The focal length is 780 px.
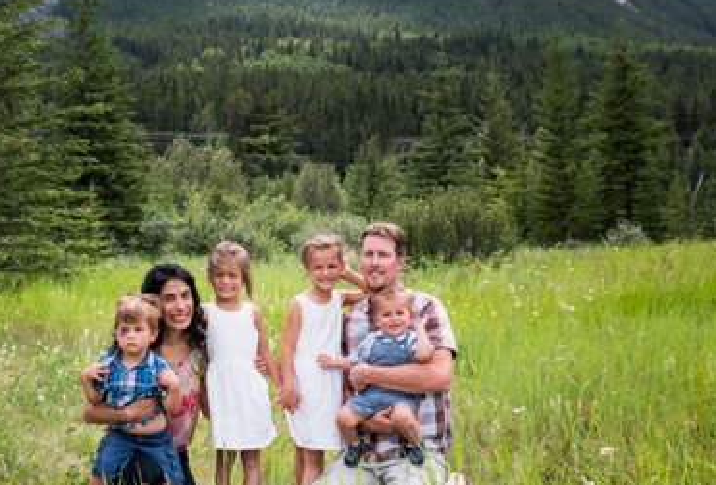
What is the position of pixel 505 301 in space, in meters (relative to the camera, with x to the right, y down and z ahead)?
(1.47, 0.57, 8.48)

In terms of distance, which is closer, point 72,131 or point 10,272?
point 10,272

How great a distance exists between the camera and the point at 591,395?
16.3 ft

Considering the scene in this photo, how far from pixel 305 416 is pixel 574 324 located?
3.81m

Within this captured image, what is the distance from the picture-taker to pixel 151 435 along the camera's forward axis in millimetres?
3203

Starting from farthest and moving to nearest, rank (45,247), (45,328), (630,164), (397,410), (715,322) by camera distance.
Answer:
(630,164)
(45,247)
(45,328)
(715,322)
(397,410)

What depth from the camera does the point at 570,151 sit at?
122 ft

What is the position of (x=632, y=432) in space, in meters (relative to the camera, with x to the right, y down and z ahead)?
(1.33, 0.92, 4.27)

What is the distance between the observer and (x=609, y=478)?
369 centimetres

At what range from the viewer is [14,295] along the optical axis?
908 centimetres

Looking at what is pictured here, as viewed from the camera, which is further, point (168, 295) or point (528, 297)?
point (528, 297)

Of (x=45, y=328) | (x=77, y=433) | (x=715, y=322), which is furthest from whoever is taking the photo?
(x=45, y=328)

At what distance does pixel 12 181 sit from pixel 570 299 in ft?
21.7

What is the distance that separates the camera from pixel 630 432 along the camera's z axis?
14.3ft

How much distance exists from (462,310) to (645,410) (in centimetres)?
361

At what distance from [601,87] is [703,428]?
3189cm

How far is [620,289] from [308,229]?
51.6 feet

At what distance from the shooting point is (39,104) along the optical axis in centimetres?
1004

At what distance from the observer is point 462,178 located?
4185 centimetres

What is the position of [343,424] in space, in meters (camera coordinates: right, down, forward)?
(-0.08, 0.74, 3.32)

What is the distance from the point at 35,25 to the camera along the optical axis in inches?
354

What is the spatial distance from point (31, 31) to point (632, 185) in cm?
2876
